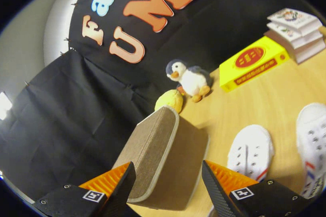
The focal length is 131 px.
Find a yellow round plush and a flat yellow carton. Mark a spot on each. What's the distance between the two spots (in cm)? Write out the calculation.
Yellow round plush: pixel (170, 100), depth ≈ 60.3 cm
Flat yellow carton: pixel (251, 63), depth ≈ 32.6 cm
Gap in the image plane ≈ 27.4 cm
Depth gap = 60.3 - 32.6 = 27.7 cm
Straight-line distance = sqrt(gap in the image plane^2 + depth gap^2) = sqrt(27.4^2 + 27.7^2) = 39.0 cm
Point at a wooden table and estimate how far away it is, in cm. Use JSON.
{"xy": [279, 93], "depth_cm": 22.3}
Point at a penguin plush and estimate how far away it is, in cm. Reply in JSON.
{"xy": [189, 77], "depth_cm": 52.3}
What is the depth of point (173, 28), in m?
0.586
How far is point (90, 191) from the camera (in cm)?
6.4
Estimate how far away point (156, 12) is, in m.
0.514
